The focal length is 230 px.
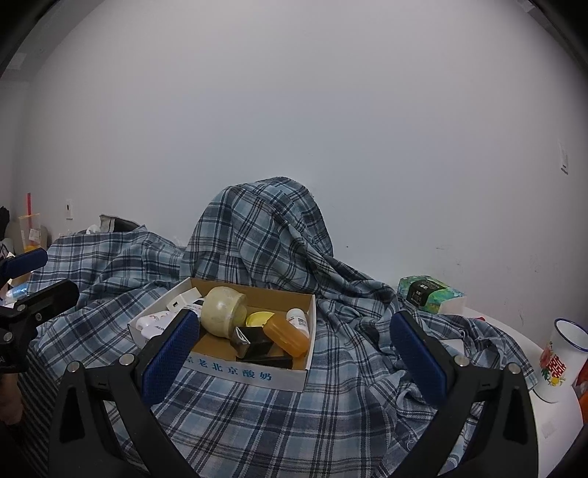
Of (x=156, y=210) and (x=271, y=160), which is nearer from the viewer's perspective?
(x=271, y=160)

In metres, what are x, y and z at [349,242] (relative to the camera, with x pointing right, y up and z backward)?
(0.133, 0.009, -0.523)

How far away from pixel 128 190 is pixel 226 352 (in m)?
0.60

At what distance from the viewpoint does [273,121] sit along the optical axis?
0.47m

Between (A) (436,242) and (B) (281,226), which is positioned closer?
(B) (281,226)

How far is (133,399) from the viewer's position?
4.1 cm

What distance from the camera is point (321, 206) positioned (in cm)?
51.2

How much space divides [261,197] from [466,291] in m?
0.62

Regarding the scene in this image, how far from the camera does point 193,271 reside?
40.7 cm

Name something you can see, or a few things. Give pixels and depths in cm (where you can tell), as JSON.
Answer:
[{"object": "black case", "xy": [257, 348], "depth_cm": 24.5}, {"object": "shallow cardboard box", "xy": [254, 373], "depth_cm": 21.4}, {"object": "enamel mug", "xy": [560, 353]}, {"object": "orange bottle", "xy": [289, 335], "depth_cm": 26.5}, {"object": "yellow lid", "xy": [259, 318], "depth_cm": 32.8}, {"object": "tall hump", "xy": [265, 235], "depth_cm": 38.1}]

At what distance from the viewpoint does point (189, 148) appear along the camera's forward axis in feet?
1.67

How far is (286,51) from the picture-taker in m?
0.42

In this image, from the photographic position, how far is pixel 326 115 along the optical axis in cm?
45.8

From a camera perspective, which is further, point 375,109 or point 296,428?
point 375,109

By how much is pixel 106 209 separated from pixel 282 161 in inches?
24.96

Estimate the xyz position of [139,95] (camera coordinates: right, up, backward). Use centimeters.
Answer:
(-49.4, 48.3, -47.8)

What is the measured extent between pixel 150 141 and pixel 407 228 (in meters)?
0.74

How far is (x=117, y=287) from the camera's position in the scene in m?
0.34
